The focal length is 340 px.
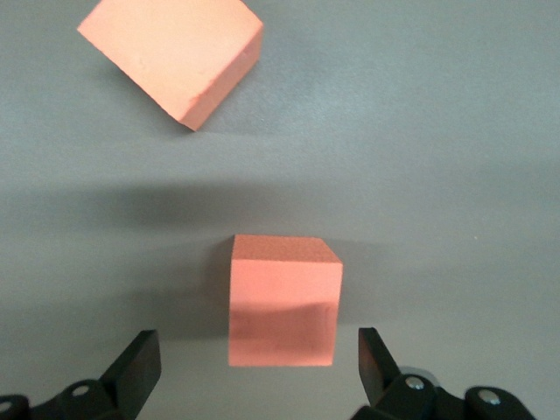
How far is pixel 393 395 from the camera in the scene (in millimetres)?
99

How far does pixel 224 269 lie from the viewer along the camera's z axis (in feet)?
0.771

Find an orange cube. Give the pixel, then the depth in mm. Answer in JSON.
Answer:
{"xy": [285, 302], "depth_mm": 181}

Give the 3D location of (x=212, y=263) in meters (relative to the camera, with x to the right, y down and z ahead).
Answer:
(-0.048, 0.036, 0.234)

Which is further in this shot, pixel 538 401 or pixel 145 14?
pixel 538 401

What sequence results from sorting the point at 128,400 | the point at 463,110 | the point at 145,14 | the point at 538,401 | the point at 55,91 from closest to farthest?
the point at 128,400, the point at 145,14, the point at 55,91, the point at 463,110, the point at 538,401

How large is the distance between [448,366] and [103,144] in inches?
11.87

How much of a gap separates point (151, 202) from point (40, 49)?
11.1 cm

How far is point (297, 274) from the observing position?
0.179 meters

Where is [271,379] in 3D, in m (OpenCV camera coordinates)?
(-0.008, 0.127, 0.254)

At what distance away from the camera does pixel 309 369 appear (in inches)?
10.06

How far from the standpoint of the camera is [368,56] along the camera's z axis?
0.221 metres

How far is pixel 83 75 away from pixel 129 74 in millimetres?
75

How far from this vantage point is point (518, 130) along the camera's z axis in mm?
240

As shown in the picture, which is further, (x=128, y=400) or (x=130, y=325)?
(x=130, y=325)

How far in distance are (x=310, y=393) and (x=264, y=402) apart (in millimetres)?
35

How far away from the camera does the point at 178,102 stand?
0.159 m

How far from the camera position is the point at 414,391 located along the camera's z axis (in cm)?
10.0
